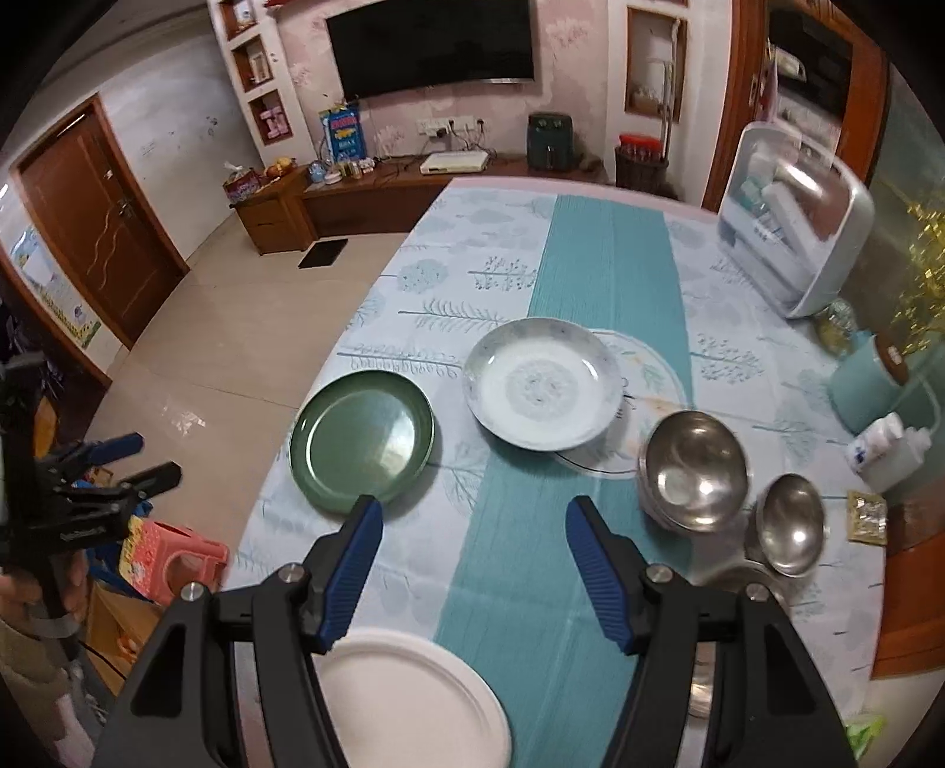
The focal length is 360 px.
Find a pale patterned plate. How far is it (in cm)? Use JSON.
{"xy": [539, 380], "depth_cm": 41.3}
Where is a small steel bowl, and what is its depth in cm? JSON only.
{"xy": [694, 470], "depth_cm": 30.6}
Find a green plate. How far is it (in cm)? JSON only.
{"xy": [362, 436], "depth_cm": 39.8}
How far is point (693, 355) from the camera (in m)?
0.41
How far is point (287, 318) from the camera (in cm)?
167.7
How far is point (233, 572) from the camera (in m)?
0.32
